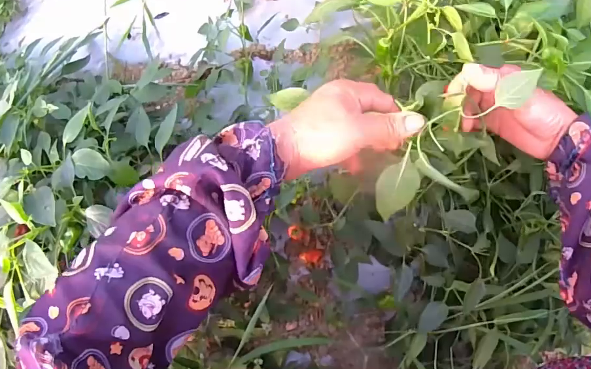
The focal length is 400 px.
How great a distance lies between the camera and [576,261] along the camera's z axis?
30.4 cm

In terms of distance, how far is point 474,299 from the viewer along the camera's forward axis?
1.234ft

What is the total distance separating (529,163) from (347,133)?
0.256 m

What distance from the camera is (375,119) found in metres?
0.322

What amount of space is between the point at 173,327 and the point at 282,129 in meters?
0.172

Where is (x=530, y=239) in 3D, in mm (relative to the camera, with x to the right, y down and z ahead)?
(292, 67, 438)

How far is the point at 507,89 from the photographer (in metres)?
0.296

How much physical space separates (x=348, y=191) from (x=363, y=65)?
11.89 inches

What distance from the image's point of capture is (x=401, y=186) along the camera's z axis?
1.149 feet

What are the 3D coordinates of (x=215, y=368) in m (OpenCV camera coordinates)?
(-0.135, 0.286, 0.580)

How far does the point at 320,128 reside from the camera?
0.305 m

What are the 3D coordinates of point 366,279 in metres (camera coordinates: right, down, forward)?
(0.112, 0.154, 0.629)

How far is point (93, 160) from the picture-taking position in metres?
0.346

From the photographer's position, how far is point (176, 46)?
2.403 ft

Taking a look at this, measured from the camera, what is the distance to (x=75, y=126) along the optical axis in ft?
1.177
